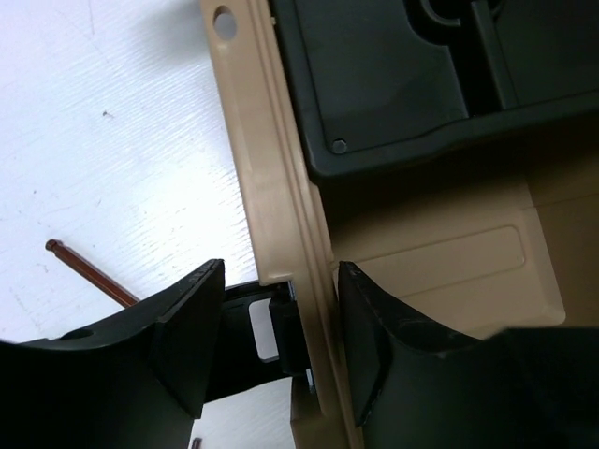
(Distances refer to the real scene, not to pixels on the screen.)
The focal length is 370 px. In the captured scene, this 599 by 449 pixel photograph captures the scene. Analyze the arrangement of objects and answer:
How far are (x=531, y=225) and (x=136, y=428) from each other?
0.328 meters

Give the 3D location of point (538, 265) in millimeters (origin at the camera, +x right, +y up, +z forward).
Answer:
(204, -31, 301)

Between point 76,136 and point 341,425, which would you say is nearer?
point 341,425

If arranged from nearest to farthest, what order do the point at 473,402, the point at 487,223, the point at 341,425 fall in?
1. the point at 473,402
2. the point at 341,425
3. the point at 487,223

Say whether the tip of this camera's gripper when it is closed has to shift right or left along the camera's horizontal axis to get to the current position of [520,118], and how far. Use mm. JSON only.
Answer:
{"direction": "right", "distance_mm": 93}

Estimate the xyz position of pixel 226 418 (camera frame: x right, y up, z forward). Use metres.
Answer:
(-0.054, -0.155, 0.296)

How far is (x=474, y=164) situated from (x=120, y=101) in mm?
305

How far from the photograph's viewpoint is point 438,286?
0.300m

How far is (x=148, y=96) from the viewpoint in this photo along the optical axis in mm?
312

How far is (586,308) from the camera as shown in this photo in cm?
27.8

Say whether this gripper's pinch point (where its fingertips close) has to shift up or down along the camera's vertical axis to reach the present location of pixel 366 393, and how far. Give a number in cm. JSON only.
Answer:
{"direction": "down", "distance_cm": 2.4}

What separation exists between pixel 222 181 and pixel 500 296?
0.249 m

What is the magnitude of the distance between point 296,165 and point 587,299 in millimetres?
273

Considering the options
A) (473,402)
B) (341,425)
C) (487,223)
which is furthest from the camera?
(487,223)

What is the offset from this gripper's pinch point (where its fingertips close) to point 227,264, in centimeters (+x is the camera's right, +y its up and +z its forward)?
(-4.8, -1.3, 15.5)

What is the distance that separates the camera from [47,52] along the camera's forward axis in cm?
31.4

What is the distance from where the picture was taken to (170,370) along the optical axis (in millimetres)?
86

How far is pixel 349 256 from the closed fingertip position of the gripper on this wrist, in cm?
16.0

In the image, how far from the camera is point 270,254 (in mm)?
135

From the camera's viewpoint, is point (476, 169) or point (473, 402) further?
point (476, 169)

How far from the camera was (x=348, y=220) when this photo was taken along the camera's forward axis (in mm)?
302

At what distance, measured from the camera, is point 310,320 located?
134 millimetres

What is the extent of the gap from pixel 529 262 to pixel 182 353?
306 millimetres

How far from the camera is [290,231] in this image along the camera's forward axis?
0.136 meters

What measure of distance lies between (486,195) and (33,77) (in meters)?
0.398

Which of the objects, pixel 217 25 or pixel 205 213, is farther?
pixel 205 213

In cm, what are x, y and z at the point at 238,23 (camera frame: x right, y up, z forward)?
(-2.0, 7.7, 13.7)
